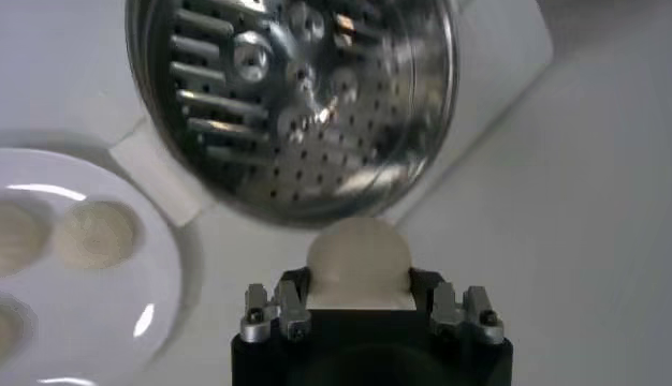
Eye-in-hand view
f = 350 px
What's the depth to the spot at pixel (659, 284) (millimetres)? 374 mm
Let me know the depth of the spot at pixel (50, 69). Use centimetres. 40.0 cm
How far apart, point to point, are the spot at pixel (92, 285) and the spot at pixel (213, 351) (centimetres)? 18.6 cm
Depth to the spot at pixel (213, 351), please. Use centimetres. 51.8 cm
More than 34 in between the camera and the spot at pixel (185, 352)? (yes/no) no
